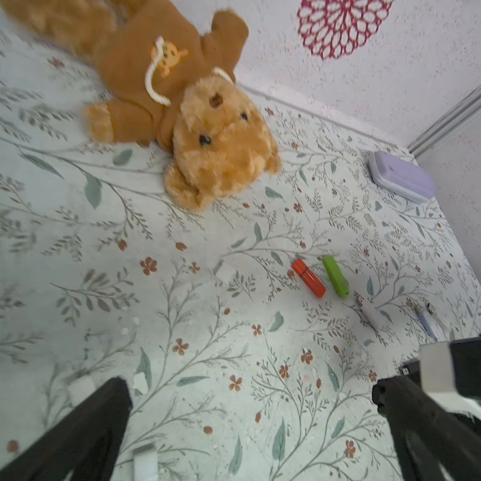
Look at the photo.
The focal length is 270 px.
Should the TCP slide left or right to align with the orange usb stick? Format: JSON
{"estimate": "right"}
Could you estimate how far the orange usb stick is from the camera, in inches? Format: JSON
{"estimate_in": 14.1}
